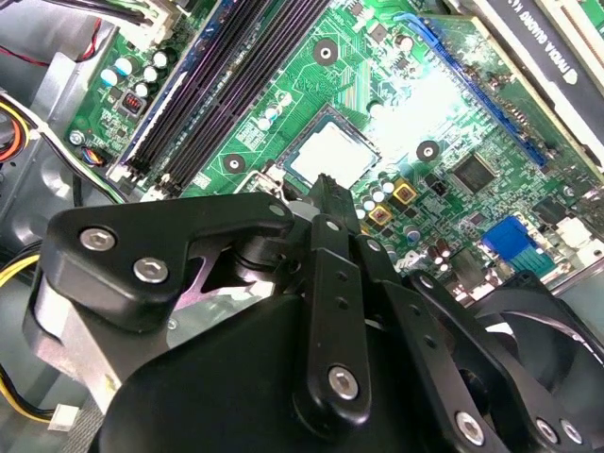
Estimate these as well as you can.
Is distance camera to the surface at 137,281 smaller than 10 centimetres? (Y/N) -> Y.
Guess how far the motherboard seen at 444,124 is from the lens. Tell me briefly. -> I'd say 19.4 centimetres.
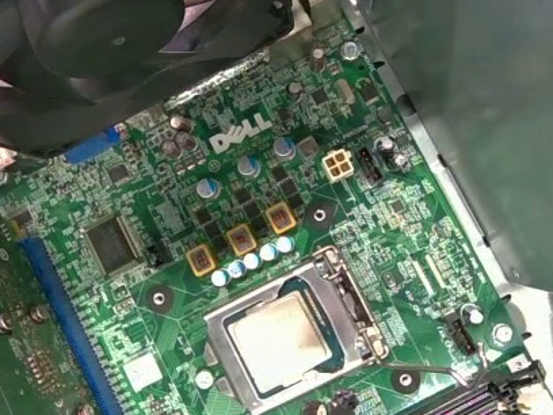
Is distance camera to the surface at 354,99 smaller than 43 centimetres? (Y/N) -> Y.
Guess how far the green motherboard seen at 308,179 is from the lens. Tell me briefly. -> I'd say 22.5 centimetres.
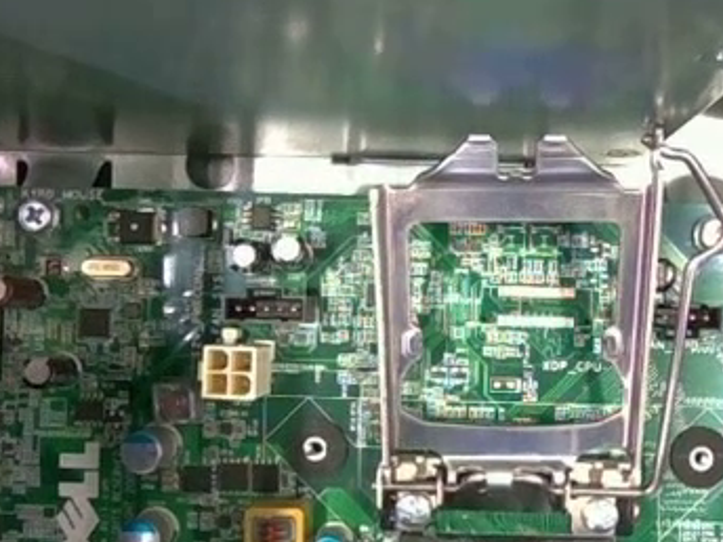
Is distance camera to the big green board seen at 118,417 smaller than 35 centimetres? (Y/N) -> Y.
Guess how far the surface at 93,448 is from the lens. Tell me briefly. -> I'd say 16.8 centimetres.
